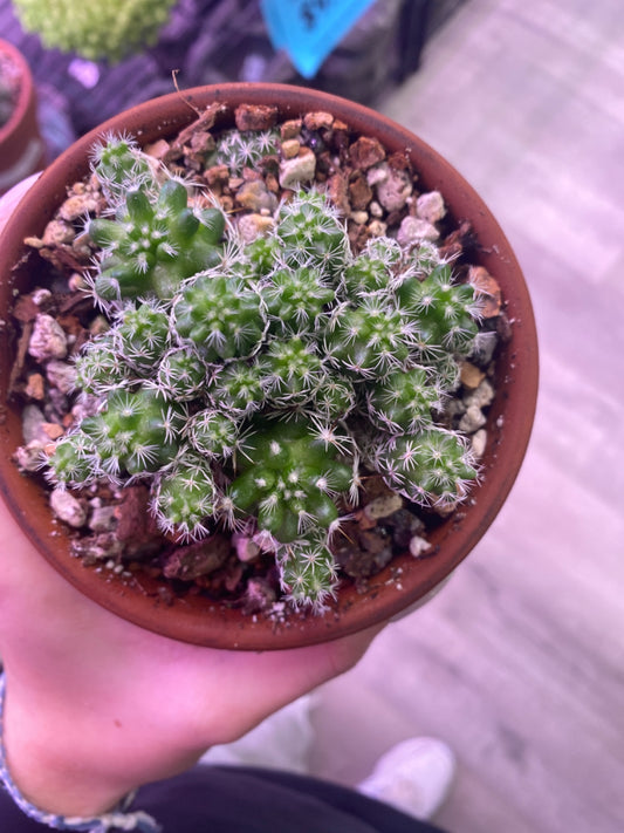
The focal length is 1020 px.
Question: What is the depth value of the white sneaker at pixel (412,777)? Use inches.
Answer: 49.4 inches from the camera.

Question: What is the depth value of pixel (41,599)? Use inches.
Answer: 35.0 inches from the camera.

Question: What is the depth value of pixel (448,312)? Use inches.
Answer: 30.5 inches from the camera.

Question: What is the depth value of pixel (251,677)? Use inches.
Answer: 35.3 inches from the camera.

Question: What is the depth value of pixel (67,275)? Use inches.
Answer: 35.1 inches from the camera.

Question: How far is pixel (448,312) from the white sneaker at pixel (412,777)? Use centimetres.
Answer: Looks like 71.2 centimetres.

